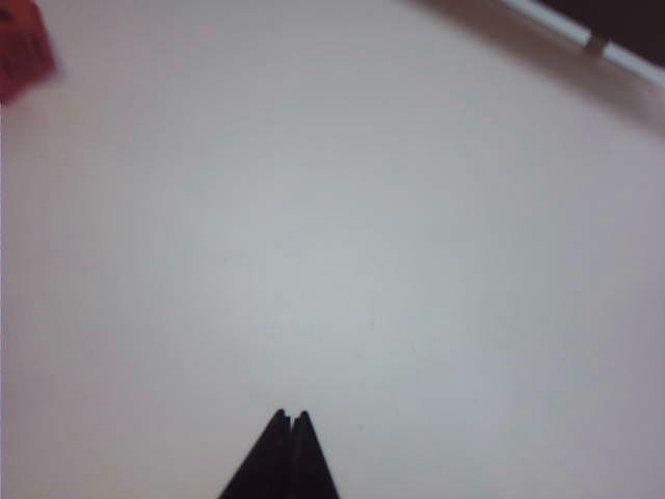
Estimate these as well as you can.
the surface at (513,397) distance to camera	29.6 cm
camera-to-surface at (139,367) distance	25.3 cm
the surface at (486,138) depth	43.3 cm
